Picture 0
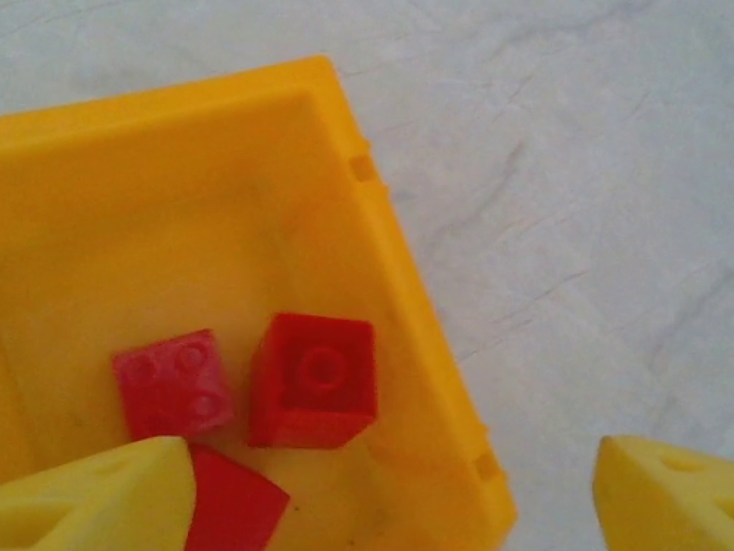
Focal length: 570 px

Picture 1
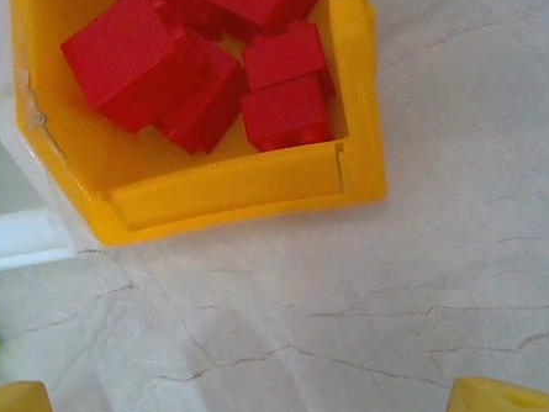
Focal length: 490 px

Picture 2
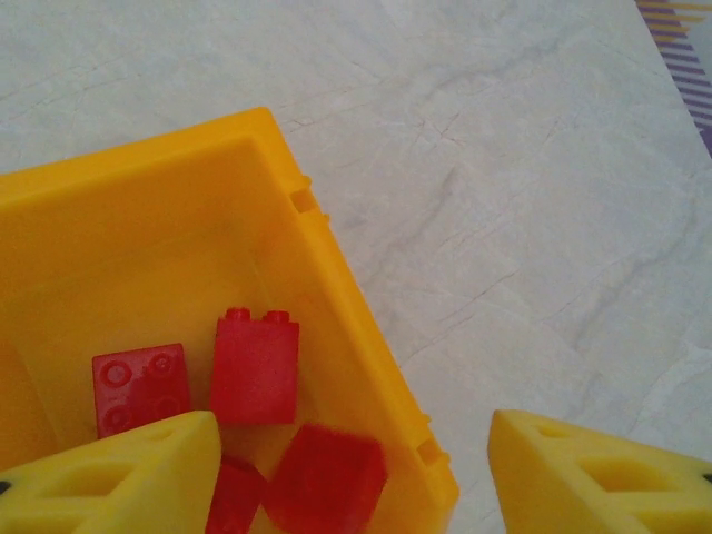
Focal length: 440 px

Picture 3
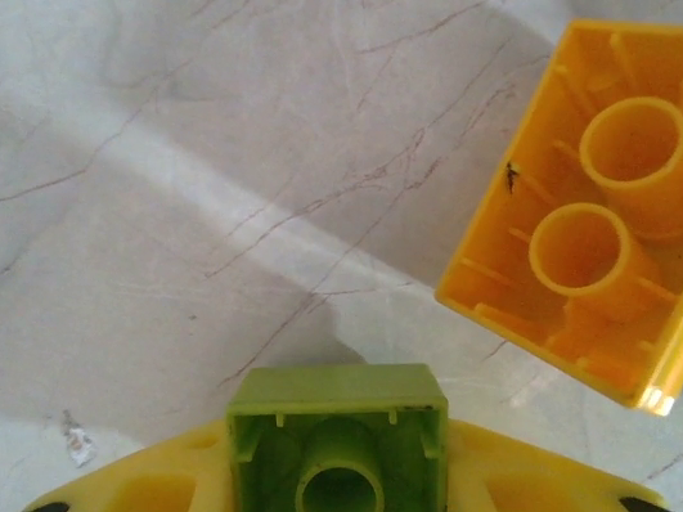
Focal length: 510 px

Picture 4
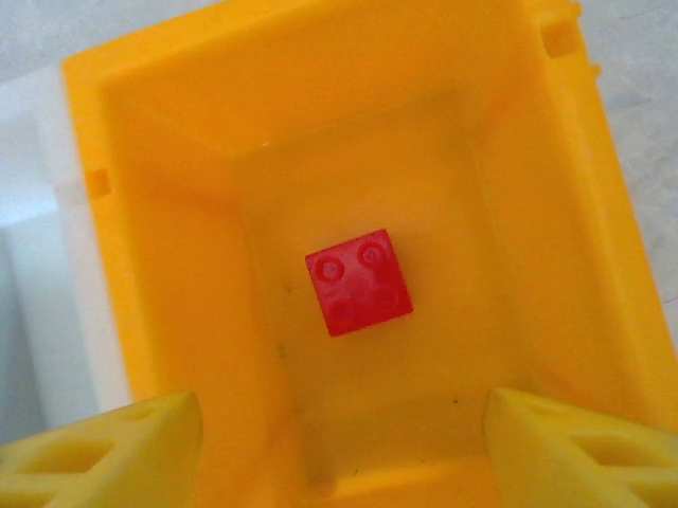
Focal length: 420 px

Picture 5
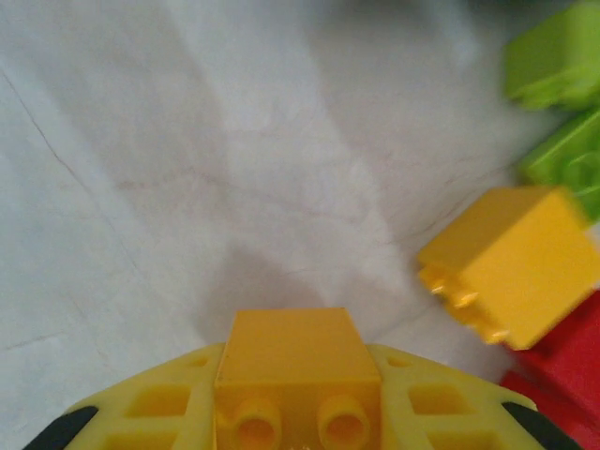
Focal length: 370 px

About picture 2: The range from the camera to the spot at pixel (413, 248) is 24 centimeters.
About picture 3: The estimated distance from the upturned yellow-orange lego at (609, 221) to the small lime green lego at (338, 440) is 5 centimeters.
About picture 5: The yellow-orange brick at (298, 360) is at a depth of 7 centimeters.
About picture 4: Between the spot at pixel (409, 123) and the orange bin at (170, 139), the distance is 9 centimeters.
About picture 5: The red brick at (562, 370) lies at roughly 11 centimeters from the camera.
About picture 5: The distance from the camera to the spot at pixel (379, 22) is 13 centimeters.
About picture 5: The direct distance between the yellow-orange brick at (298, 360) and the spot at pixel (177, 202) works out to 7 centimeters.
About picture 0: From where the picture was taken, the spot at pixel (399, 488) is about 20 centimeters away.
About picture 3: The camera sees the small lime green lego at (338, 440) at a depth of 7 centimeters.
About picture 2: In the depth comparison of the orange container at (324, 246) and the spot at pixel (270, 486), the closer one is the orange container at (324, 246).
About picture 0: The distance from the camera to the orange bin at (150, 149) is 15 centimeters.
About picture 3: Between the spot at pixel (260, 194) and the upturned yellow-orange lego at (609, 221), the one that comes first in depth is the upturned yellow-orange lego at (609, 221).
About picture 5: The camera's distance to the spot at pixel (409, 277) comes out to 14 centimeters.
